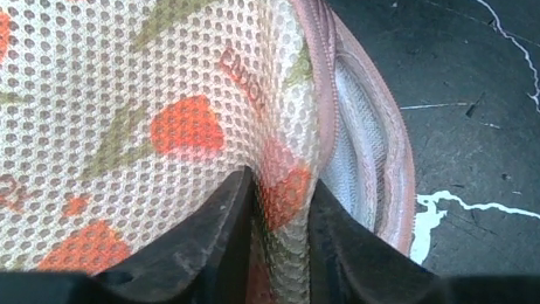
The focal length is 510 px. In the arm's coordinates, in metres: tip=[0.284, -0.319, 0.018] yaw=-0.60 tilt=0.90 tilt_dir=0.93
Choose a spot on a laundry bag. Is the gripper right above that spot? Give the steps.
Laundry bag: at (76, 47)
Spot straight below the gripper: (276, 191)
Error right in the image: about -0.050 m
Error up in the image: about 0.037 m
Image right, in the arm's axes = (cos(yaw), sin(yaw)) = (cos(-0.60), sin(-0.60)) = (0.825, -0.565)
Image up, in the arm's axes = (-sin(yaw), cos(yaw)) = (0.565, 0.825)
Move = error right * image right + error up * image up = -0.050 * (0.825, -0.565) + 0.037 * (0.565, 0.825) = (-0.020, 0.059) m
Target = tip + move = (0.284, -0.319) + (-0.020, 0.059) = (0.264, -0.260) m
Distance to move = sqrt((-0.020)^2 + 0.059^2) = 0.062 m
Lined up (within 0.02 m)? 0.062 >= 0.02, so no
